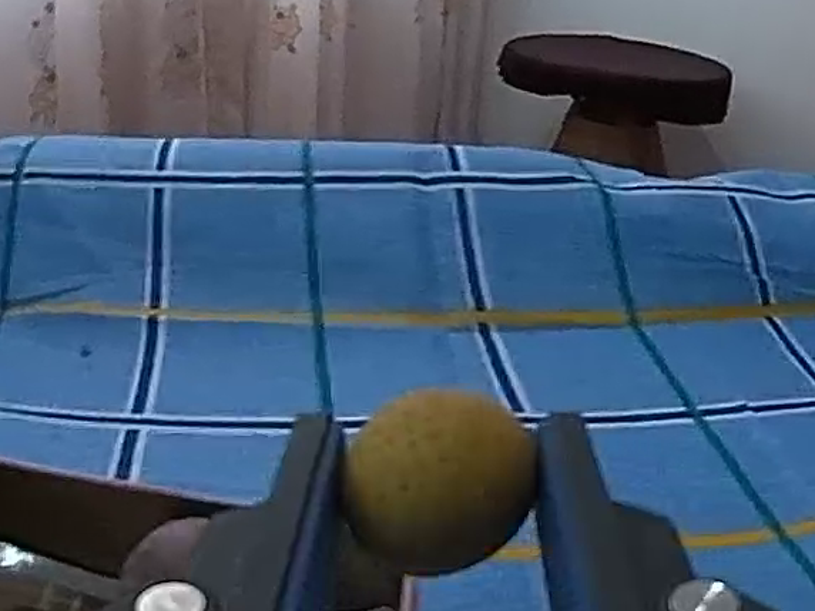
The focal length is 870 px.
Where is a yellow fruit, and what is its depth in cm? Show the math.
Location: (442, 480)
Edge pixels: (435, 389), (443, 574)
Size in the image = √((443 − 435)² + (574 − 389)²) = 185 px
Actual size ≈ 2.4 cm
Depth = focal length × actual size ÷ size in the image = 870 × 2.4 ÷ 185 = 11.3 cm
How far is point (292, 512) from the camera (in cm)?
9.4
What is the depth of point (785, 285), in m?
0.442
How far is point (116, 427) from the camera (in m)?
0.319
